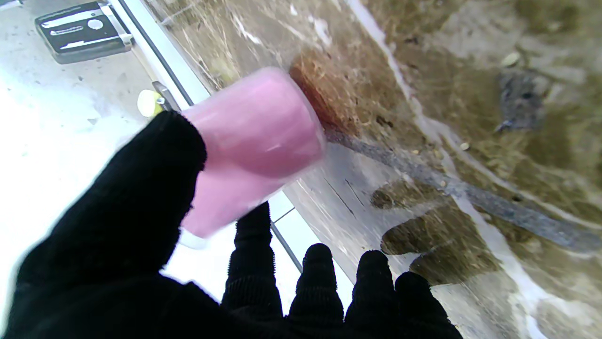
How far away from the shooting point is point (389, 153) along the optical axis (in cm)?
11.5

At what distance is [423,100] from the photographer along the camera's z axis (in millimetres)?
85

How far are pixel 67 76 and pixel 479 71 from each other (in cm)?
53.6

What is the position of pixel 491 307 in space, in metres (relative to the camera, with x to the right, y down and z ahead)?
(0.087, 0.062, 0.119)

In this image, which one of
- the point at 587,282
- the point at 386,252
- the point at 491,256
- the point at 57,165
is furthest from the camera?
the point at 57,165

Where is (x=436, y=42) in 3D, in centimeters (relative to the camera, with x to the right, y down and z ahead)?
(3.7, -3.6, 7.1)

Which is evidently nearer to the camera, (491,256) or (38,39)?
(491,256)

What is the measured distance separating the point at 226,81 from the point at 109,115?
27.8cm

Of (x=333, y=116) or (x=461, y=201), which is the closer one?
(x=461, y=201)

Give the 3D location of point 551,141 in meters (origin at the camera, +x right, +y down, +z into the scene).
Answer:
(0.060, -0.008, 0.062)

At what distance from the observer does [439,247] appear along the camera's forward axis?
0.125 metres

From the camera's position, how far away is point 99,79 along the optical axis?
0.407 m

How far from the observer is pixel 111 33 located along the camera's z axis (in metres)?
0.430

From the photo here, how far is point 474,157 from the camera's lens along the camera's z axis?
82 mm

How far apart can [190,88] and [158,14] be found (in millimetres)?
141

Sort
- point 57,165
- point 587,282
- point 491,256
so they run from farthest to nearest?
point 57,165 > point 491,256 > point 587,282

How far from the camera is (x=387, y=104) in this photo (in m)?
0.100

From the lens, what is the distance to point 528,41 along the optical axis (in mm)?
55

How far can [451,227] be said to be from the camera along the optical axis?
11.0 cm

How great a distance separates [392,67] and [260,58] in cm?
10.2

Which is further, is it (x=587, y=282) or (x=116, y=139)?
(x=116, y=139)

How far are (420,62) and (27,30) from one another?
0.591 m

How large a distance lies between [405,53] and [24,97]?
1.706ft
